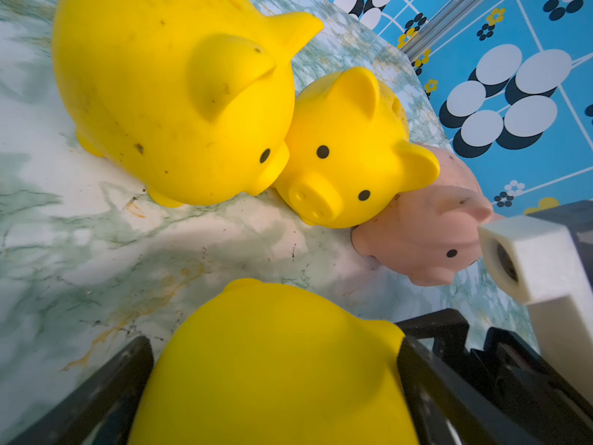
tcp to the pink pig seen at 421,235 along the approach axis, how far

The pink pig seen at 421,235 lies ahead of the gripper tips, along the gripper axis, by 101mm.

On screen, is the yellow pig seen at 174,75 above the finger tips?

Yes.

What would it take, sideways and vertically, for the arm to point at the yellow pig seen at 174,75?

In its own frame, the gripper should go toward the yellow pig seen at 174,75 by 34mm to the left and 88mm up.

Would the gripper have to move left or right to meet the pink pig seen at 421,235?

The pink pig seen at 421,235 is positioned to the gripper's right.

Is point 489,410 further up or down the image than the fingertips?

In the image, point 489,410 appears further down.

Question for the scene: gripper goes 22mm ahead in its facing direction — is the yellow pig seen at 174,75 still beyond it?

yes

